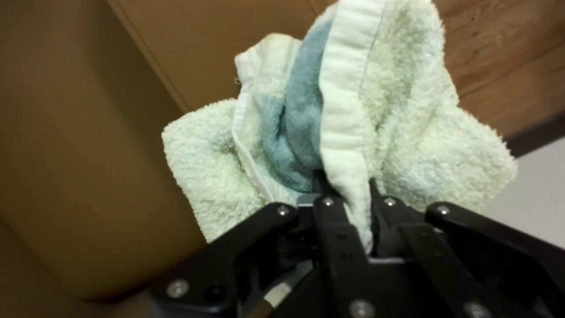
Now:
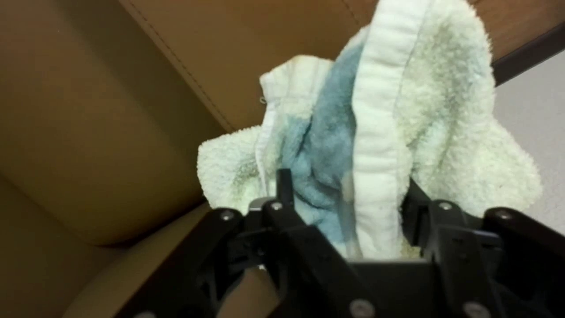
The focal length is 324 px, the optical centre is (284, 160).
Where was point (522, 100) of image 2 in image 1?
[523, 184]
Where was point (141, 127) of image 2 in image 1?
[152, 184]
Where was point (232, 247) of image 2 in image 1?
on the gripper
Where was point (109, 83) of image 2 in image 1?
[128, 141]
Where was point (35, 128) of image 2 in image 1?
[47, 177]
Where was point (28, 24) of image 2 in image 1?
[63, 82]
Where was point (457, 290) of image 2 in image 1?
on the gripper
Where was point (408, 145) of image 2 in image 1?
moved
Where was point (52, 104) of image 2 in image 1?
[69, 156]
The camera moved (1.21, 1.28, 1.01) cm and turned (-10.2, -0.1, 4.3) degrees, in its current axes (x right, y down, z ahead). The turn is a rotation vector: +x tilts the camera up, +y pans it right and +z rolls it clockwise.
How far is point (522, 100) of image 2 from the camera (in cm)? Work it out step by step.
In image 1: (523, 184)
Lens distortion: small
With the camera's turn undone = (523, 184) rotated by (10.2, 0.1, -4.3) degrees = (525, 108)
Parallax in y = 108 − 100 = 8 px, too small to triangulate
Depth ≈ 64.6 cm
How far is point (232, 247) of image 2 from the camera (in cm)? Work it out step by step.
In image 1: it moves with the camera, so can't triangulate
Depth ≈ 11.3 cm
